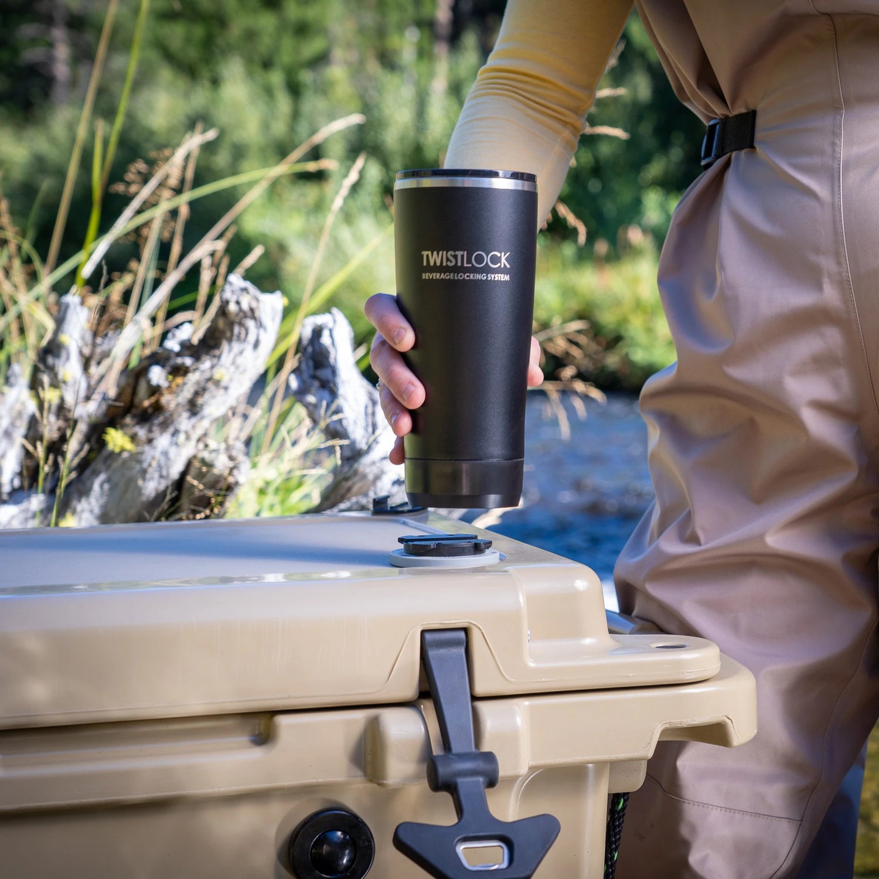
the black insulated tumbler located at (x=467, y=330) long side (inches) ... 8
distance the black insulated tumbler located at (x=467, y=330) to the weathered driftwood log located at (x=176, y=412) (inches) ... 17
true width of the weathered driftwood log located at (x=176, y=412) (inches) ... 5
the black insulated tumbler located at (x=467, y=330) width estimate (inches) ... 3
